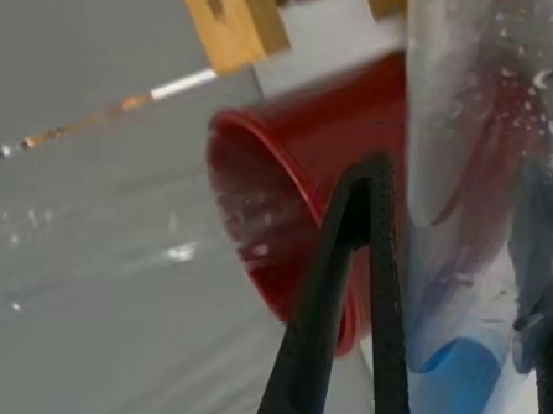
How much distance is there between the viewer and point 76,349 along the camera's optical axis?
41.4cm

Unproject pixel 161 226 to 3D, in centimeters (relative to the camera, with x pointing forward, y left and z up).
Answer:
(42.5, 5.7, -1.0)

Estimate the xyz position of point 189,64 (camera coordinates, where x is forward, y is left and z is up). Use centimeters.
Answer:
(42.2, 4.3, 7.3)

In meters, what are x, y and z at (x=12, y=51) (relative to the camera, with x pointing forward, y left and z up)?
(0.391, 0.120, 0.072)

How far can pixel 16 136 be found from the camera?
0.40 metres

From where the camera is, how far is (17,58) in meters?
0.39

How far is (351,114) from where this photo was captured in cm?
22.2

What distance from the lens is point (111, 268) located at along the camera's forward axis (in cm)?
41.6

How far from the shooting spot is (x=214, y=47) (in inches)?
8.70

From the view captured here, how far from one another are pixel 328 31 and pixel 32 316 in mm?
198

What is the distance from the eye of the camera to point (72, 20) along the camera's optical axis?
0.40m

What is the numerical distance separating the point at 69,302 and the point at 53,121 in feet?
0.29

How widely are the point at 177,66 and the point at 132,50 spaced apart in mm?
23

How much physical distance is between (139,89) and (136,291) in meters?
0.10

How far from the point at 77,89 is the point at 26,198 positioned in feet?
0.19

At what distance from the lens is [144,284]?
16.66 inches

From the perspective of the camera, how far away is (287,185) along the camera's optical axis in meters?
0.26
